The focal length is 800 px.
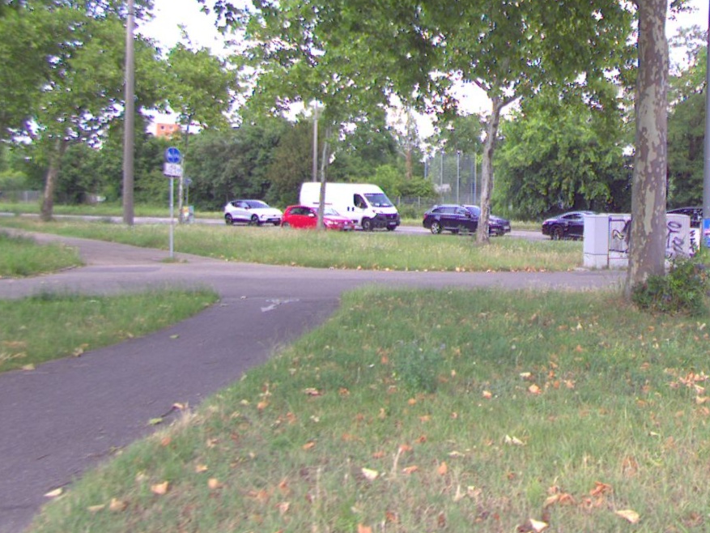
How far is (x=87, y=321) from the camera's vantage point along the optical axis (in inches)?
382

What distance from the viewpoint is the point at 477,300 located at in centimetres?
1134

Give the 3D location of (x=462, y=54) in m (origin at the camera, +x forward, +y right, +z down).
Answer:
(23.27, 3.17, -6.02)

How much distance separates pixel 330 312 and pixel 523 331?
9.22 ft

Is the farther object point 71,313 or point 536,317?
point 71,313

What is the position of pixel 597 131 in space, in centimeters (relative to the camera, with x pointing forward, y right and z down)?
(2309, 724, -386)

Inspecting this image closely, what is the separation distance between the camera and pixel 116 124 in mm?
42192

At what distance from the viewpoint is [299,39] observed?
33.5 meters

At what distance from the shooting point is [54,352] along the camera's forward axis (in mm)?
7803

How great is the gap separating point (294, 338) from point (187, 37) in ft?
122

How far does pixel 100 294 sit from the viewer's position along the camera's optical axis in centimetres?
1283

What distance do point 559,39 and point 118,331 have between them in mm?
9330

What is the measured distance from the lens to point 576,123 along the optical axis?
52.3m

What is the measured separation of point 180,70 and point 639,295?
3696cm

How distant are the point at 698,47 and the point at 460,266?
37.5 m

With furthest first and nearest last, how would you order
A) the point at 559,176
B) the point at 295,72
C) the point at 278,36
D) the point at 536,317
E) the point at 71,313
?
the point at 559,176 → the point at 278,36 → the point at 295,72 → the point at 71,313 → the point at 536,317

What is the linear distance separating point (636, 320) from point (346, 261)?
12021 mm

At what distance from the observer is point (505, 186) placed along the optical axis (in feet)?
178

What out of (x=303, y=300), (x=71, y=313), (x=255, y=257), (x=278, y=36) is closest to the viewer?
(x=71, y=313)

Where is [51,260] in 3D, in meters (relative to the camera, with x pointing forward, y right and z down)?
(18.06, -6.20, -0.17)

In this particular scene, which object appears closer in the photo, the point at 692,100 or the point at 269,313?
the point at 269,313

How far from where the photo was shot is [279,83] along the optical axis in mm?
31750

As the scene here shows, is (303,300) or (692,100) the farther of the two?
(692,100)
